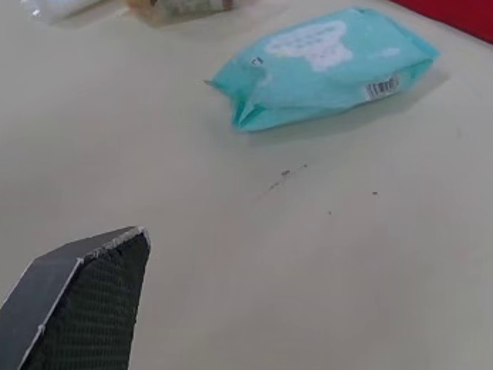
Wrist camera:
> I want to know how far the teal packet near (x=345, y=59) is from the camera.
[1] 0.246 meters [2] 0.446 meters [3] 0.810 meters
1
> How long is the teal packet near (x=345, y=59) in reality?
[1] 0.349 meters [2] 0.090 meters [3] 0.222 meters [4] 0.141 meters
2
